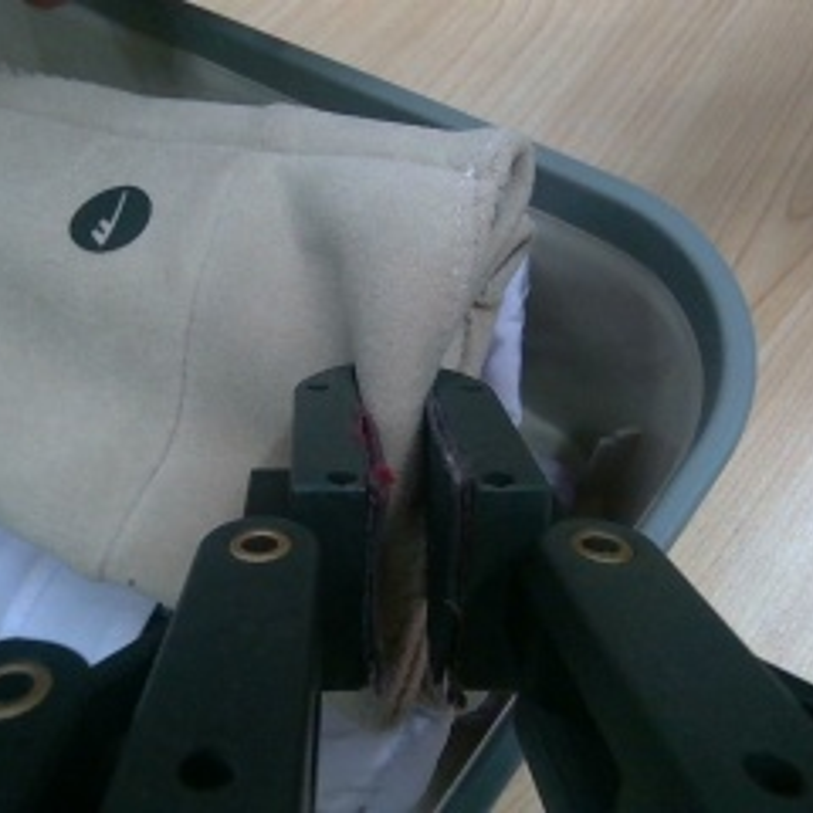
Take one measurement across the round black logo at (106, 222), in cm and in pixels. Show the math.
Real size ≈ 1.7 cm
Edge pixels: (73, 239), (151, 200)
Apparent size = √((151 − 73)² + (239 − 200)²) = 87 px
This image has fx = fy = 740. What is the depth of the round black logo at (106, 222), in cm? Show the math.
Distance = focal length × real size / apparent size = 740 × 1.7 / 87 = 14.5 cm
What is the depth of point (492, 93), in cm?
26.1
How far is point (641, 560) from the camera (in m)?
0.069
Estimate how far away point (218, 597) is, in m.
0.065
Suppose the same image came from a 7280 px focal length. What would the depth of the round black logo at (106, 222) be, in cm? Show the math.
Distance = focal length × real size / apparent size = 7280 × 1.7 / 87 = 142.3 cm
